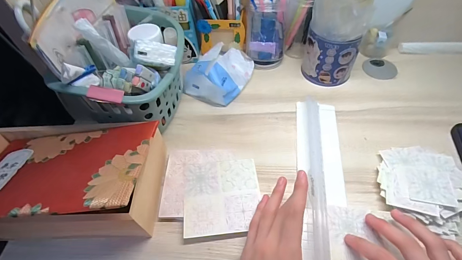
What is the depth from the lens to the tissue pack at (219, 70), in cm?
46.5
